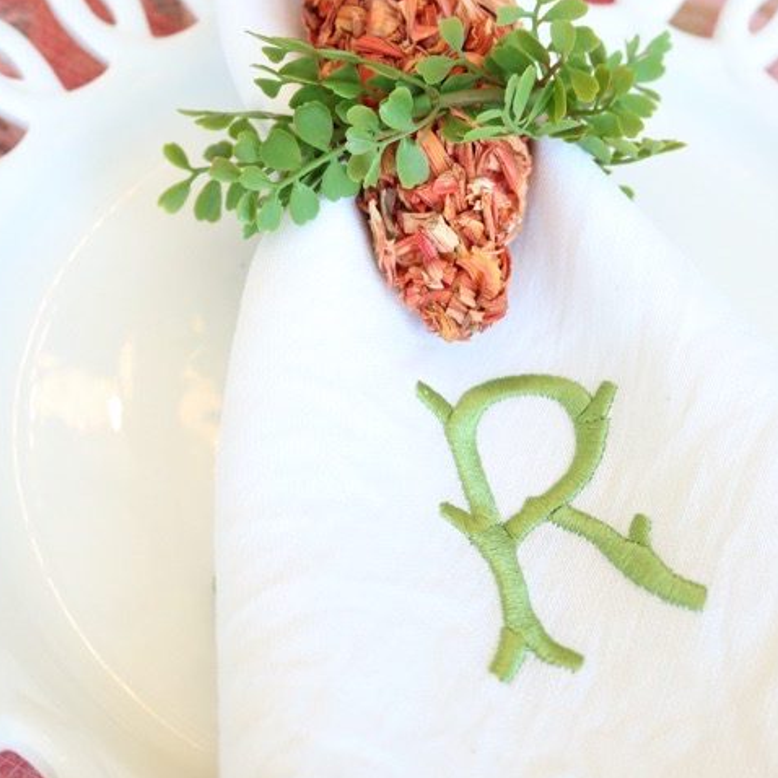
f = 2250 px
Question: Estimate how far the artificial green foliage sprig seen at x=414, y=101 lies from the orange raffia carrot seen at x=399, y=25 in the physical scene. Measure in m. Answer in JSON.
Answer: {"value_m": 0.022}

